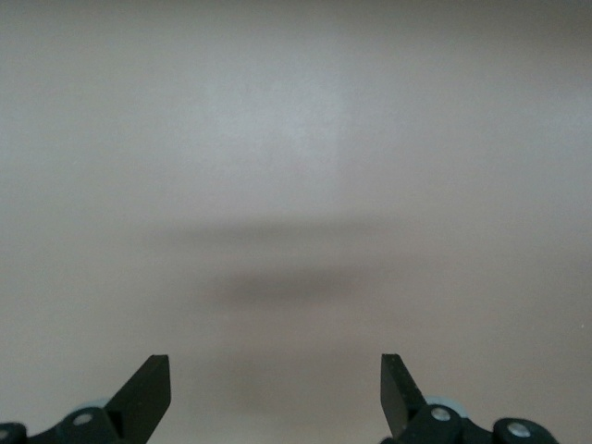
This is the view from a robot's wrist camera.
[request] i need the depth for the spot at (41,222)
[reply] 0.528 meters
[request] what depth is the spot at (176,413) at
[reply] 0.586 meters
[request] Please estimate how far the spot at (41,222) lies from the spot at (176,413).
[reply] 0.366 meters
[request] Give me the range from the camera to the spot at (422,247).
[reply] 0.559 meters
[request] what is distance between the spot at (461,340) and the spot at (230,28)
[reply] 0.596 meters
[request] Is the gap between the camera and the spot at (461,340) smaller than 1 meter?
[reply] Yes
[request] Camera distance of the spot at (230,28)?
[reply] 0.497 meters
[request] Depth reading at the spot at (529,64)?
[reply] 0.521 meters
